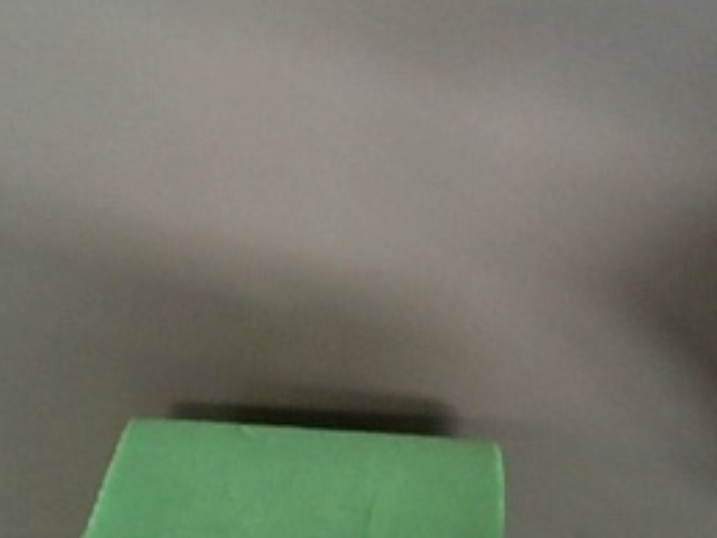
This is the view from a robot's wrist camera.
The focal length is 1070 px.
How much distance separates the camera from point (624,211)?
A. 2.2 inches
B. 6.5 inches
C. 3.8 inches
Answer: B
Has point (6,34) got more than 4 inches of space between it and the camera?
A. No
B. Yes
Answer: B
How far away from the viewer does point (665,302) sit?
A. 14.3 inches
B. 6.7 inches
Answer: B
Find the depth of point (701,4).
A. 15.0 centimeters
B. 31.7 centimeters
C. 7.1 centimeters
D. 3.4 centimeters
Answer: A
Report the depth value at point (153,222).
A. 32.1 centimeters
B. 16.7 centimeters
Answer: B
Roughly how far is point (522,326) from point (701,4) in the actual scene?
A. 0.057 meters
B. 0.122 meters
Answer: A
